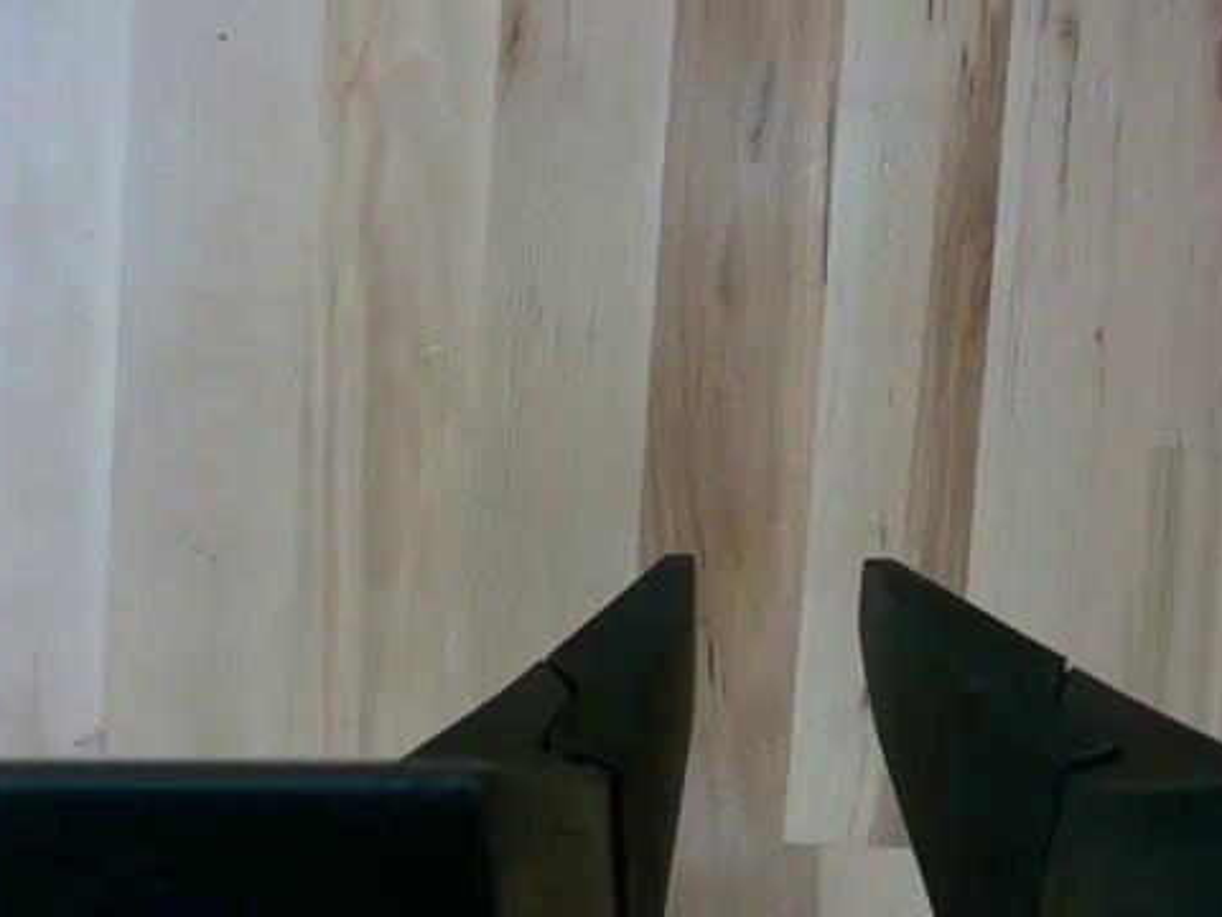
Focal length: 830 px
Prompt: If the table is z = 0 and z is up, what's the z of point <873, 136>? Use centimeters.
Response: around 0.0 centimetres

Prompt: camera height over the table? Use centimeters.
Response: around 21.3 centimetres

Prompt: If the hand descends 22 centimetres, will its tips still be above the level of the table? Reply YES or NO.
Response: NO

